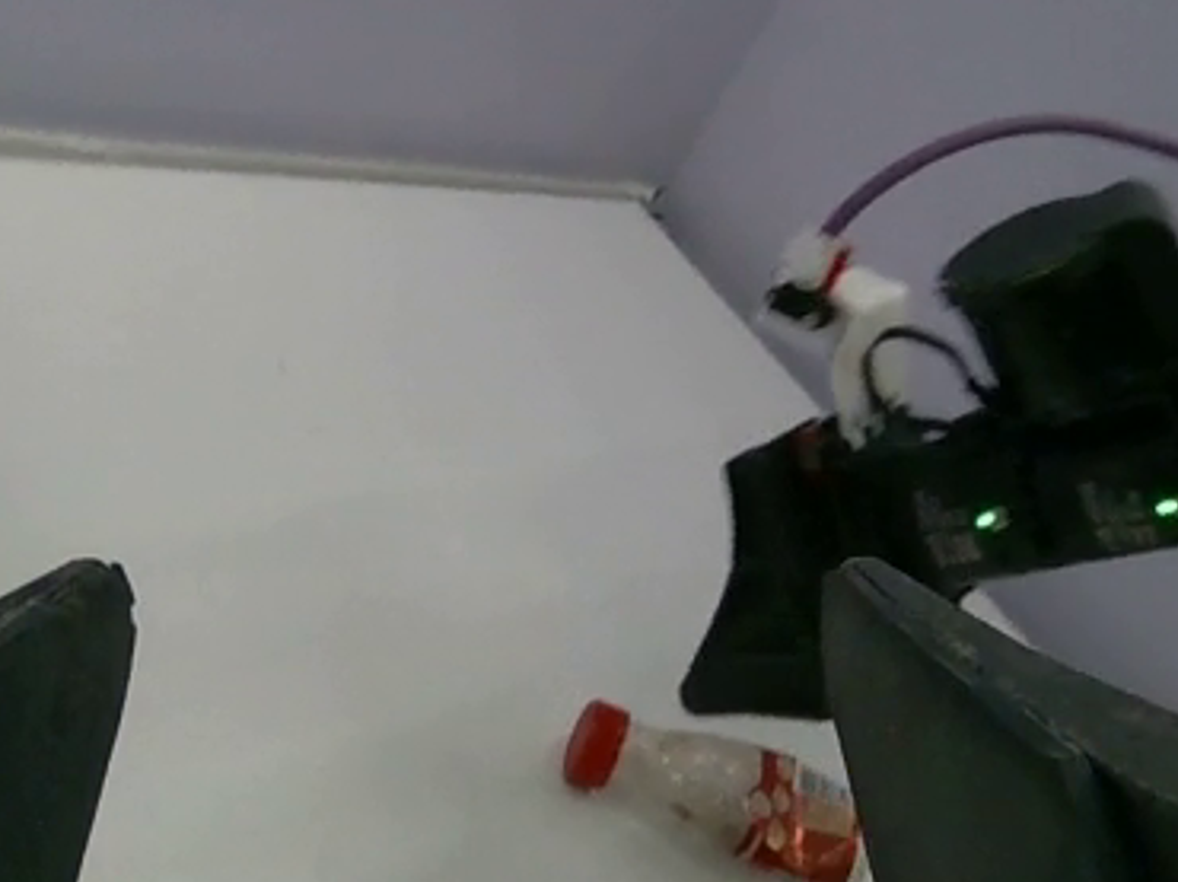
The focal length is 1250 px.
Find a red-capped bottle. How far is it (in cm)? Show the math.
Pixel: (746, 797)
Edge pixels: (701, 832), (744, 743)
Span in pixels = √((744 - 701)² + (832 - 743)²) = 99 px
True span ≈ 4.8 cm
Distance from the camera = focal length × true span / span in pixels = 1250 × 4.8 / 99 = 60.6 cm
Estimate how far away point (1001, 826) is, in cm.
9.3
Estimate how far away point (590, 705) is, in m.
0.600
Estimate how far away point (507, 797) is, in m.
0.572
